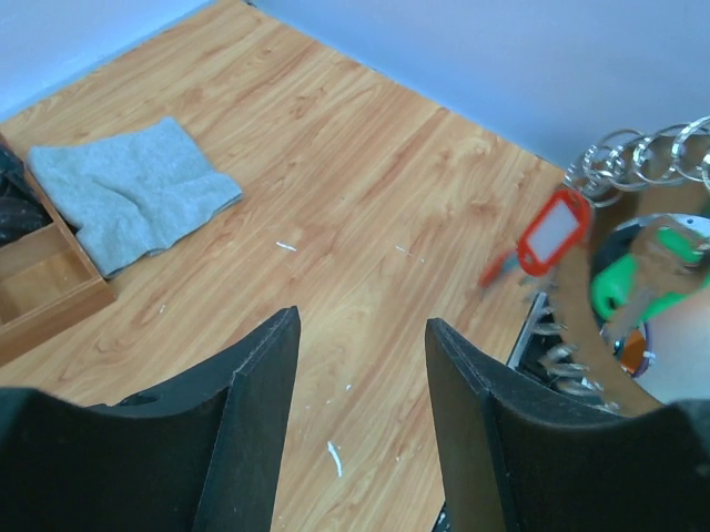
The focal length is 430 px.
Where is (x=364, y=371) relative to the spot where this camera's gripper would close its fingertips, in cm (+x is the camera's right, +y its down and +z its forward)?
(0.3, 9.2, 32.0)

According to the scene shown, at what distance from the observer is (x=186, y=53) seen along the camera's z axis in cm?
68.6

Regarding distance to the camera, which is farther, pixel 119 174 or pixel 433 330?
pixel 119 174

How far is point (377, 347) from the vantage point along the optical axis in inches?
19.10

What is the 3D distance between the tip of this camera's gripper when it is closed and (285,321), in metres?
0.03

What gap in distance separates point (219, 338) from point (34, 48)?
0.48 m

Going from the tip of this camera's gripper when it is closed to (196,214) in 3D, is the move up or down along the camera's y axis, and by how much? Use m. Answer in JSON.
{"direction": "up", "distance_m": 0.085}

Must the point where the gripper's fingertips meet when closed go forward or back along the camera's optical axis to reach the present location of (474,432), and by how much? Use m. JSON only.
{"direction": "back", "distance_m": 0.068}

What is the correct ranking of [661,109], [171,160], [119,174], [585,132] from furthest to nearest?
[585,132] > [661,109] > [171,160] > [119,174]

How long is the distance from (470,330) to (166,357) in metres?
0.34

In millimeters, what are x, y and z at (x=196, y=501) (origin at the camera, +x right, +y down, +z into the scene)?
(-26, 36, 67)

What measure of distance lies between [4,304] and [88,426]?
0.52 metres

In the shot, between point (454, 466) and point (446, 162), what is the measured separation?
600mm

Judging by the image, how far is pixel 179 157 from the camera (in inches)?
21.64

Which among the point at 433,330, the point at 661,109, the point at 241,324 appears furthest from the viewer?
the point at 661,109

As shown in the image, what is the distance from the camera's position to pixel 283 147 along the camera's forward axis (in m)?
0.61

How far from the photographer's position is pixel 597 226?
401 millimetres

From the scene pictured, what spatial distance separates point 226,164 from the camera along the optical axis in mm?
584

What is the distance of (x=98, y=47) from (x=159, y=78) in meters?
0.10

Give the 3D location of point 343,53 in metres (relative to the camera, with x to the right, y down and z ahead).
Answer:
(-0.033, -0.378, 0.753)

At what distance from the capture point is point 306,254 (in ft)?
1.75

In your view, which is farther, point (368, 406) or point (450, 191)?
point (450, 191)

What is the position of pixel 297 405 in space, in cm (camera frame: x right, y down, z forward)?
(-6.5, 13.8, 44.0)

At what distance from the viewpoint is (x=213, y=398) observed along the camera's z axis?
7.5 centimetres

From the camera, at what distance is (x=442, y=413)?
114 millimetres

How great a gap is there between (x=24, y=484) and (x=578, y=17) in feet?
2.37

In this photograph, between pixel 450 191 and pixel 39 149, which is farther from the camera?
pixel 450 191
